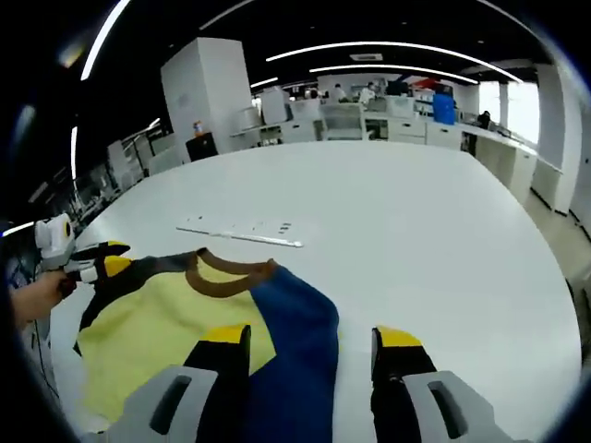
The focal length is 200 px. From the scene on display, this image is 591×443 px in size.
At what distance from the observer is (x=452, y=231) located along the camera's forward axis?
20.9 centimetres

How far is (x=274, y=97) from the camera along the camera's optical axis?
1823mm

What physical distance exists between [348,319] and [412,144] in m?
0.660

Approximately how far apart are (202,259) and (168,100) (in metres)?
3.742

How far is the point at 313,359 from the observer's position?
0.125 m

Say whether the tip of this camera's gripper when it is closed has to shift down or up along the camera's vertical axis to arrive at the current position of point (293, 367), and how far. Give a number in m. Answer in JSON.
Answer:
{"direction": "down", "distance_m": 0.042}

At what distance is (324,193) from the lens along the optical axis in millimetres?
340

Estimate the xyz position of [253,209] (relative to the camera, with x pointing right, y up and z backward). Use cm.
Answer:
(-9.2, 4.9, -33.9)

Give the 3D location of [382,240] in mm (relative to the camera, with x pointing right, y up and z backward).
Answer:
(94, -5, -225)

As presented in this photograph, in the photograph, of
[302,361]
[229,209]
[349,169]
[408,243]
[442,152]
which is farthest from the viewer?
[442,152]

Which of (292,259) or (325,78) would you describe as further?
(325,78)

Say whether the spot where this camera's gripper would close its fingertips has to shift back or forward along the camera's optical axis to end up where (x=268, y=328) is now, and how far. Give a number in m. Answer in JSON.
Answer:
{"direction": "forward", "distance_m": 0.028}

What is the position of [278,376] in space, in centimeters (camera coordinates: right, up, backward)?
(-1.9, -10.2, -11.6)

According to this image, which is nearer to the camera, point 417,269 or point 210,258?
point 417,269

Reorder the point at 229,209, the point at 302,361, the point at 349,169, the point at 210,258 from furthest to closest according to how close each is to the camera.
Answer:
the point at 349,169
the point at 229,209
the point at 210,258
the point at 302,361

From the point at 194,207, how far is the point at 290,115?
6.976 ft

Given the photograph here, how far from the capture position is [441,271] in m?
0.171

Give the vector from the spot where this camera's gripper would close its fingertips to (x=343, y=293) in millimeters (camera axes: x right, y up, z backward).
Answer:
(26, 1, -53)

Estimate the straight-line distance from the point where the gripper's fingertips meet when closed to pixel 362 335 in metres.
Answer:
0.048

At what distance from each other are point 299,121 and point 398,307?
216.1 centimetres

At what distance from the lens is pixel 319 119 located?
184.0 cm

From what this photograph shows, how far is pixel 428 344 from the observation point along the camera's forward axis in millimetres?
120

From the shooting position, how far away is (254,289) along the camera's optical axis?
7.58 inches

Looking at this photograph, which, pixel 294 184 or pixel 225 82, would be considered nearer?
pixel 294 184

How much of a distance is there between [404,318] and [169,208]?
1.893ft

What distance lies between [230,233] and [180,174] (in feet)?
2.457

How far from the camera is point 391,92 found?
371.9 cm
